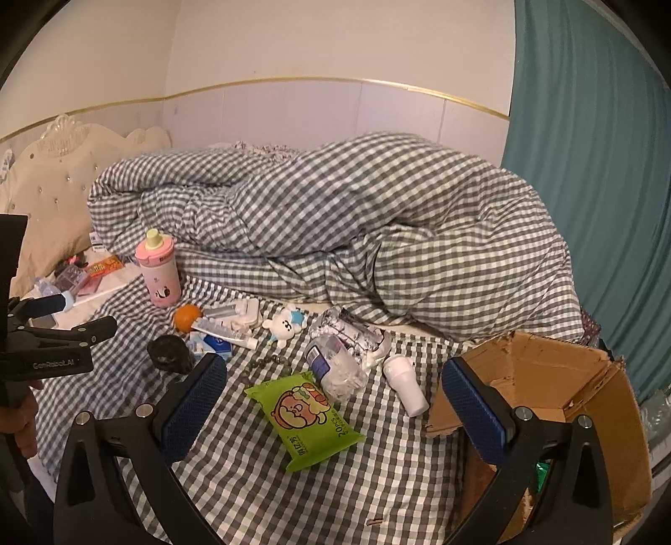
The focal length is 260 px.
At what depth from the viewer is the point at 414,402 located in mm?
325

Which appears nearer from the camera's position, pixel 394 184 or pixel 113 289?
pixel 394 184

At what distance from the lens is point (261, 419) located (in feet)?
0.997

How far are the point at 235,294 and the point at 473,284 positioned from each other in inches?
17.98

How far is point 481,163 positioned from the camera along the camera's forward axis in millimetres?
402

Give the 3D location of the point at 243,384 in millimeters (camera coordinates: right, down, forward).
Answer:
(-139, 154, 348)

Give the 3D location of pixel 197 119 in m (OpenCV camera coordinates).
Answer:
(-0.861, -1.007, 1.206)

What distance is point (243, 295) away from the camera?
0.516 m

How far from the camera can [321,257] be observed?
0.500 meters

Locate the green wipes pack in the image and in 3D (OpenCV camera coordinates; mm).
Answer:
(304, 415), at (-39, 167, 289)

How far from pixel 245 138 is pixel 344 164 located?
1.162 meters

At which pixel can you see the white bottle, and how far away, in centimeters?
(406,384), 34.7 centimeters

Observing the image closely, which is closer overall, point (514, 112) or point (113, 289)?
point (113, 289)

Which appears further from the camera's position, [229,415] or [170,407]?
[229,415]

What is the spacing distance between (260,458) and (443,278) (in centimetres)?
37.4

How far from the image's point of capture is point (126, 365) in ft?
1.042

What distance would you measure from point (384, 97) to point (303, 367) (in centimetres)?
119.0

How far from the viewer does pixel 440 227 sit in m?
0.418

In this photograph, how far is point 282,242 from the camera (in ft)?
1.498
